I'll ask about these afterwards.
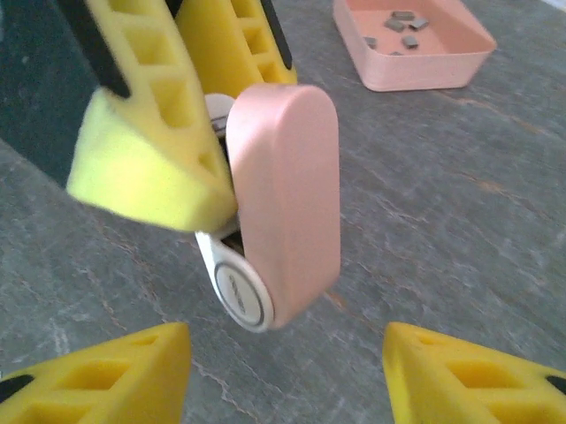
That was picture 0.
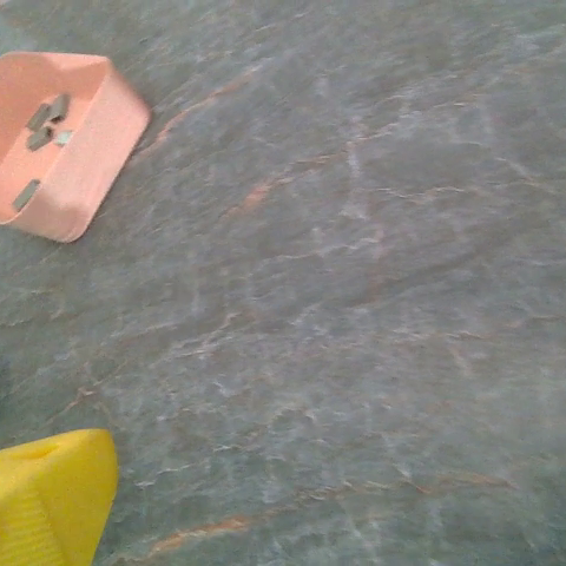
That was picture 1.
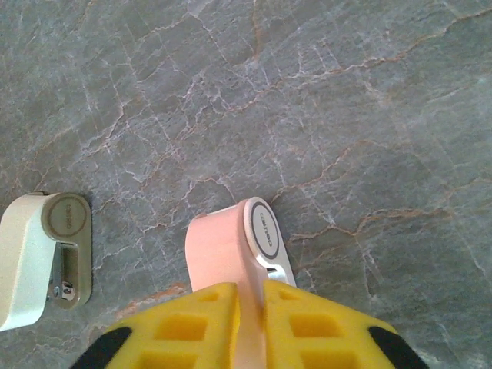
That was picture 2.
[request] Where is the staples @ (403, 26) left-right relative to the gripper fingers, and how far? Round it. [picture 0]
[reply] Right by 0.14 metres
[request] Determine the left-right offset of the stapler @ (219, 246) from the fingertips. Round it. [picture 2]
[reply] Left by 0.01 metres
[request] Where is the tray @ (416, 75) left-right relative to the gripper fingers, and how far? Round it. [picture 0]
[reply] Right by 0.13 metres
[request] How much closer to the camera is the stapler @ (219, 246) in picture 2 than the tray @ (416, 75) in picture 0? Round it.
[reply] 0.24 metres
